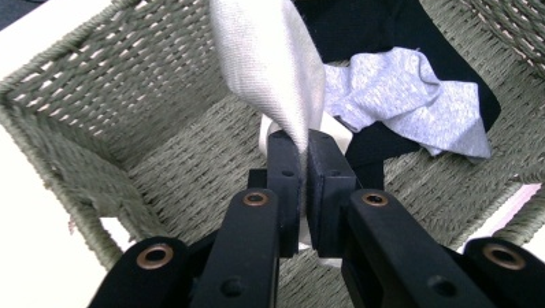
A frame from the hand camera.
The z-distance from the camera to the spot at column 359, row 49 is 11.4 in.
distance from the spot at column 496, row 70 to the spot at column 171, row 281 is roughly 14.1 in
From the camera's viewpoint, the closer of the spot at column 496, row 70 and the spot at column 326, row 126 is the spot at column 326, row 126.
In camera coordinates, the spot at column 171, row 281 has a depth of 2.2 in.
Comparing how far the spot at column 254, row 149 and the spot at column 29, row 80 are from the camera, the farther is the spot at column 254, row 149.
Along the camera's viewing axis, the spot at column 43, row 58 is 7.1 in out.
